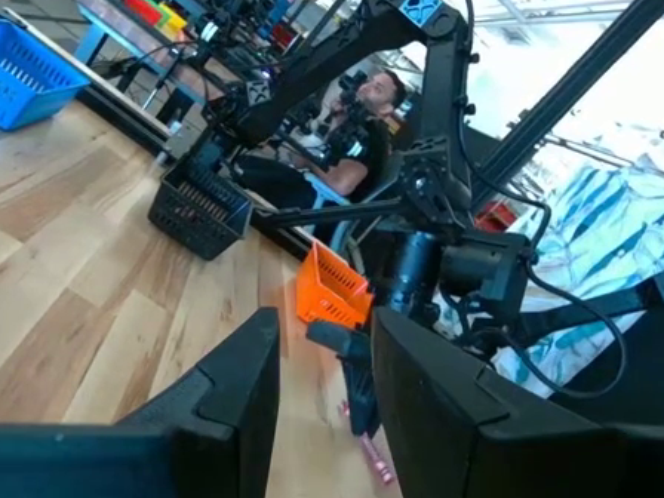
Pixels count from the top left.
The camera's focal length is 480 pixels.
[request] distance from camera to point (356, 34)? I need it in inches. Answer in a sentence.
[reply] The range from the camera to point (356, 34) is 23.4 inches.
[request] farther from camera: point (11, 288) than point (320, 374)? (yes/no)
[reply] no
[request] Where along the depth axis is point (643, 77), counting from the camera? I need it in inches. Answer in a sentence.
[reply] From the lens, point (643, 77) is about 124.1 inches away.
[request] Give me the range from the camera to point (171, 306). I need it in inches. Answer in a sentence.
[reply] Point (171, 306) lies at roughly 16.8 inches from the camera.
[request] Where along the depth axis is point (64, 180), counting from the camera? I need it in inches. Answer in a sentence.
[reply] From the look of it, point (64, 180) is 18.2 inches from the camera.
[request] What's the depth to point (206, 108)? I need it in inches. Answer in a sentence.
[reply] The camera sees point (206, 108) at a depth of 28.1 inches.
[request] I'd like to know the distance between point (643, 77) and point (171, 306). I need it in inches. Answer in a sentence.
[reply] The 3D distance between point (643, 77) and point (171, 306) comes to 142.0 inches.
